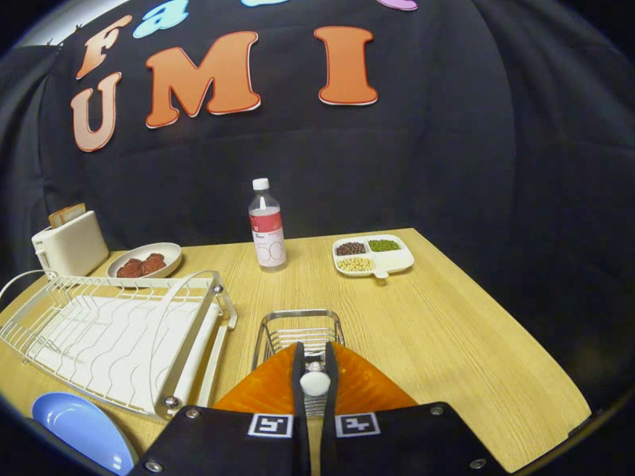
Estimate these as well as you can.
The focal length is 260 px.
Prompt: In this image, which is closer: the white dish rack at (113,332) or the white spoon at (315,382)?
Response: The white spoon is closer.

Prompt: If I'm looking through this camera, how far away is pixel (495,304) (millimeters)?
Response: I'd say 307mm.

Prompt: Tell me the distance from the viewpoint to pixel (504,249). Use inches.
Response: Roughly 25.8in.

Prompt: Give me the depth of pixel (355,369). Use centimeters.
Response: The depth is 11.0cm.

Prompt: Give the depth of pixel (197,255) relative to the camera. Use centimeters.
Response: Around 57.2cm.

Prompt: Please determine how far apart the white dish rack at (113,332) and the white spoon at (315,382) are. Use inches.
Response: The distance is about 14.9in.

